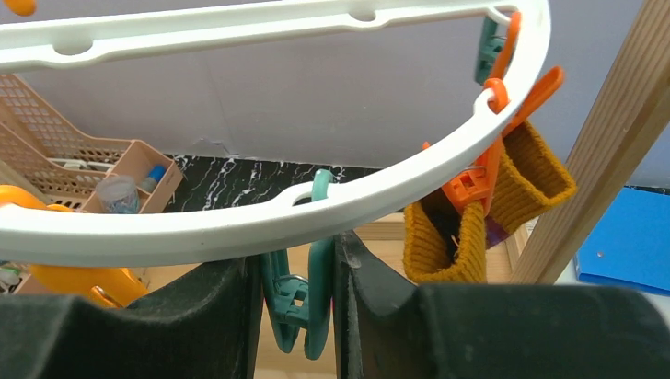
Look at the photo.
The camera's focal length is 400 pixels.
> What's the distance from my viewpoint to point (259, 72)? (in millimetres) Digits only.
616
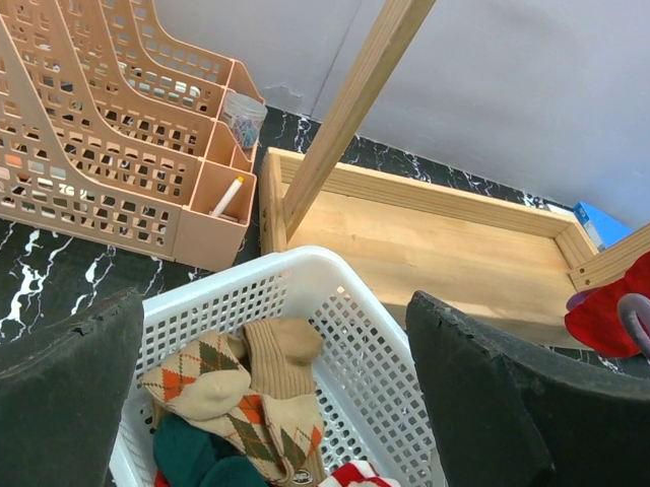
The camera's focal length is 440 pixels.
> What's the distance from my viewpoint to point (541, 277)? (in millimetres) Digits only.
745
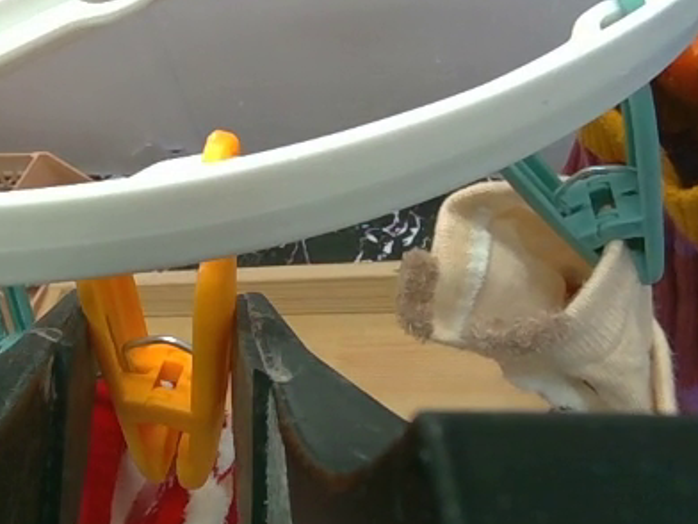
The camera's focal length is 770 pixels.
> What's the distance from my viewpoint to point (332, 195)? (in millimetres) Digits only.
115
